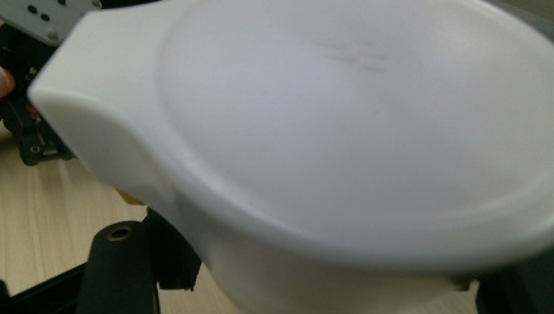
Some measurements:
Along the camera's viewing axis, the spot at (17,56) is 7.8 in out.
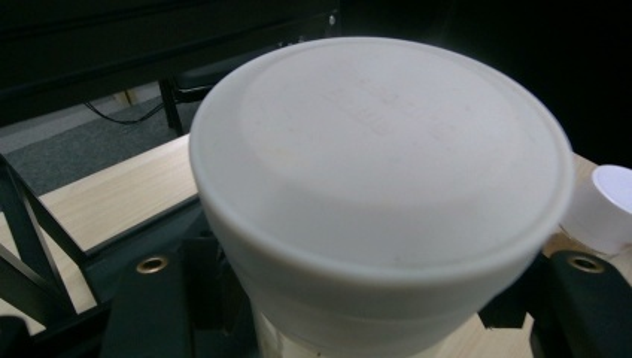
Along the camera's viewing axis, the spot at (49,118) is 51.7 in out.
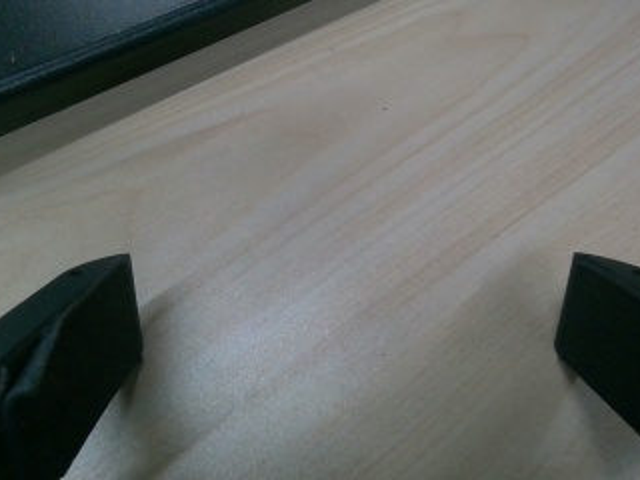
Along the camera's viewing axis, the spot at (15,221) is 5.2 in out.
